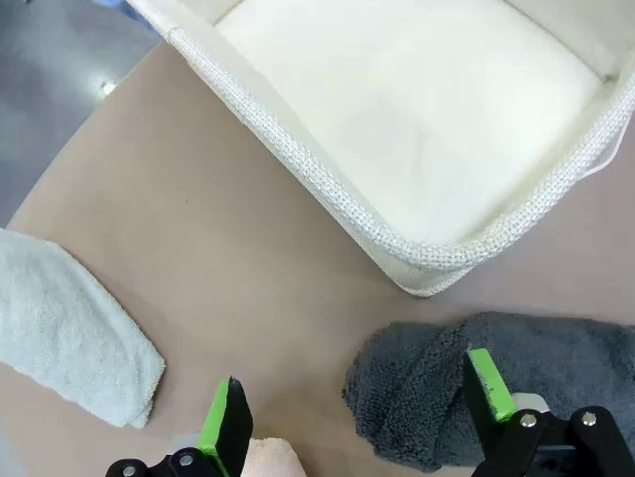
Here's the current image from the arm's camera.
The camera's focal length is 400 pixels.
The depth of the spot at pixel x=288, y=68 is 0.27 m.
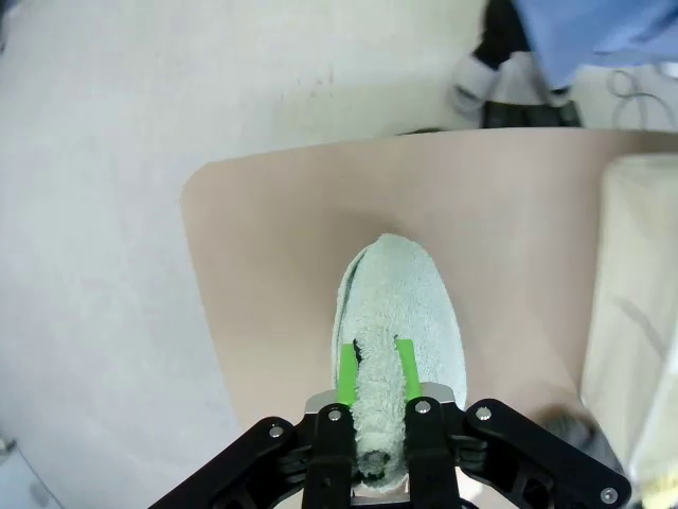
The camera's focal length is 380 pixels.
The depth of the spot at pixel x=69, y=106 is 1.26 m.
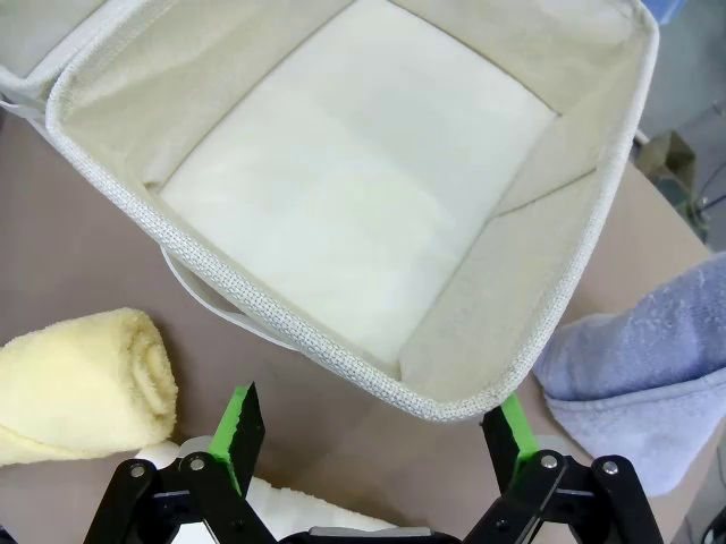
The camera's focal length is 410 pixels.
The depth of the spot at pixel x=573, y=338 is 0.23 m.
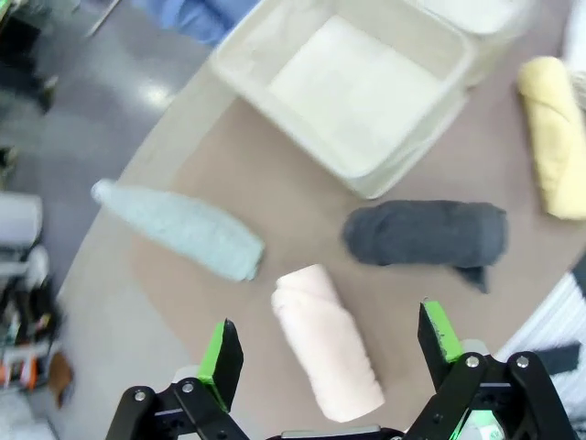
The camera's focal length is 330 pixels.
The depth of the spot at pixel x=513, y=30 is 0.31 m.
